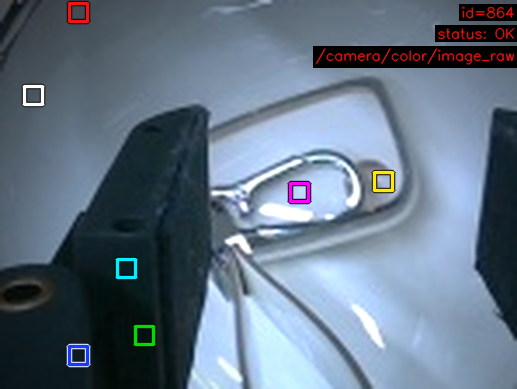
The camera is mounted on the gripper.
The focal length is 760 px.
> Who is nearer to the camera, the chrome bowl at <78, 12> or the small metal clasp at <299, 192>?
The chrome bowl
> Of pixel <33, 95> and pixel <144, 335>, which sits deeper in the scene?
Pixel <33, 95>
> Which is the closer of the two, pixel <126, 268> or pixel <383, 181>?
Pixel <126, 268>
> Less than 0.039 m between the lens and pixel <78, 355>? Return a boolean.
False
